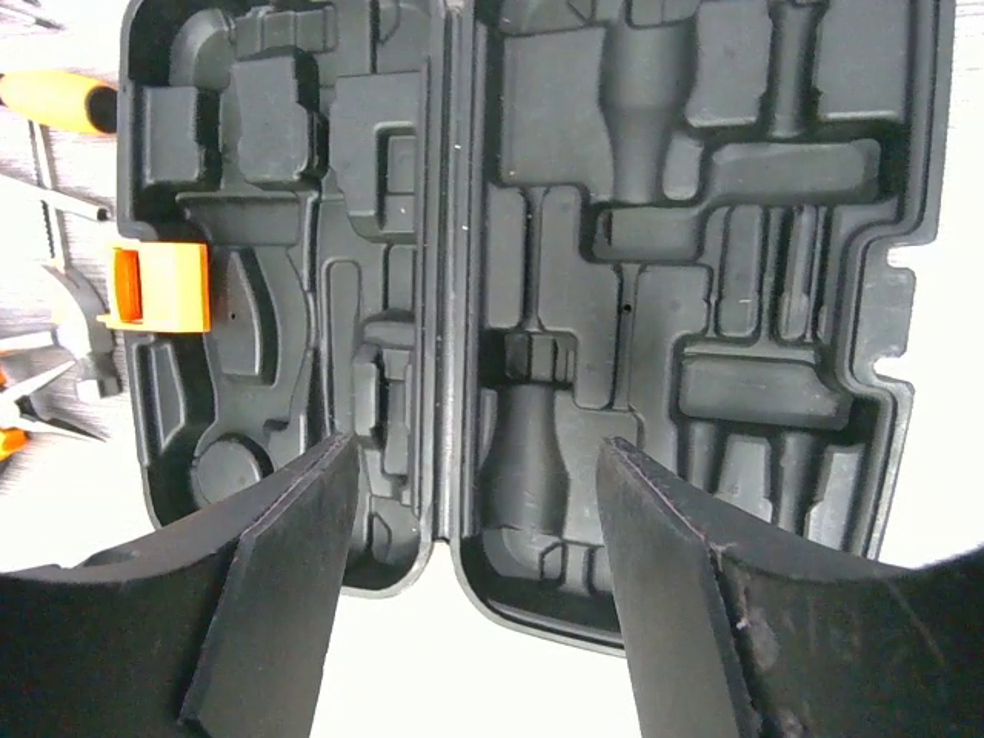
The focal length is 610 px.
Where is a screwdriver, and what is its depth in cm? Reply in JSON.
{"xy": [56, 99], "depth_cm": 27.8}
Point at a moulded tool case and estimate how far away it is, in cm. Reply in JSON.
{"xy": [514, 234], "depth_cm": 22.0}
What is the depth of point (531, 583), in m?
0.250
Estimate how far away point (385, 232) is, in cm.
24.0
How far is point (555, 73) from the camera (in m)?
0.222
